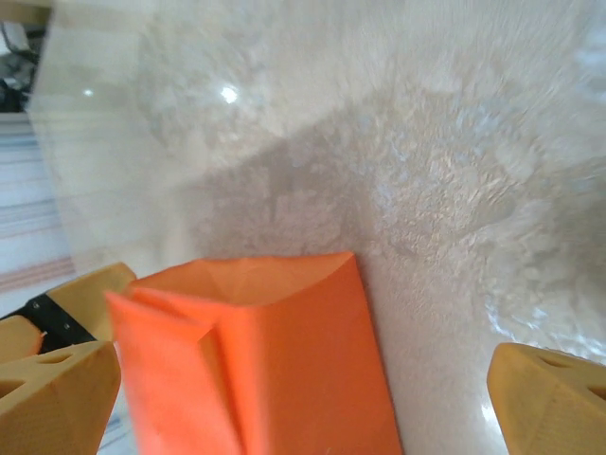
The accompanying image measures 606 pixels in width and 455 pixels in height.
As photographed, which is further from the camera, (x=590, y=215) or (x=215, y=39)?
(x=215, y=39)

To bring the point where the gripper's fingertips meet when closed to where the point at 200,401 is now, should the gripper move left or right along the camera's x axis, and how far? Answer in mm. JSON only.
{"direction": "left", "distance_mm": 36}

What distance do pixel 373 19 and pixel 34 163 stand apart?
69.9 cm

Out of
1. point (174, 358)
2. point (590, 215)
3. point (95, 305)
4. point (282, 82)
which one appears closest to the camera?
point (590, 215)

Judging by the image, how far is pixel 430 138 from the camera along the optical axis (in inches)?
4.75

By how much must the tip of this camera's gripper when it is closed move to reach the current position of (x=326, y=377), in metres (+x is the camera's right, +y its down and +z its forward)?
(0.008, 0.018, 0.034)

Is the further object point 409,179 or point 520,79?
point 409,179

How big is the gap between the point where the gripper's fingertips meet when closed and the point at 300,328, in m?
0.026

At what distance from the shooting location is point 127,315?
0.187 metres

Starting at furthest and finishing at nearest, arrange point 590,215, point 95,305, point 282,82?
point 95,305, point 282,82, point 590,215

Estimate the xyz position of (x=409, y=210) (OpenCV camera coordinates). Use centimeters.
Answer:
(3.9, -0.5, 13.2)

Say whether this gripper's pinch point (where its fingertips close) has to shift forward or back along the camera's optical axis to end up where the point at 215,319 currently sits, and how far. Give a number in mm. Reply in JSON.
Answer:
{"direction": "forward", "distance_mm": 29}

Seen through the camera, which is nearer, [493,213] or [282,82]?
[493,213]

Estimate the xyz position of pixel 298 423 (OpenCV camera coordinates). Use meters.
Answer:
(-0.001, 0.063, 0.119)

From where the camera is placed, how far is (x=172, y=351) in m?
0.142

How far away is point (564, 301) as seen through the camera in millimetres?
103

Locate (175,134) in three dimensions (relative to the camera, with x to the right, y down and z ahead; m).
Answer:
(-0.084, -0.061, 0.248)

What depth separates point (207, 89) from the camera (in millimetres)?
208

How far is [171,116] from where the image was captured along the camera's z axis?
9.69 inches

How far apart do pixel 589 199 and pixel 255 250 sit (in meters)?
0.155

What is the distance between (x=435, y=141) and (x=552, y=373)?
0.073 meters

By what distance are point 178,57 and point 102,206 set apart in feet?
0.844

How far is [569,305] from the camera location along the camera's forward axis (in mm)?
102

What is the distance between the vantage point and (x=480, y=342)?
12.4 centimetres

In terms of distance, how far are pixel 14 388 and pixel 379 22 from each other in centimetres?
13.9

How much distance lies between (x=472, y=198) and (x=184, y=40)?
184 millimetres

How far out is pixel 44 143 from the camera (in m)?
0.572
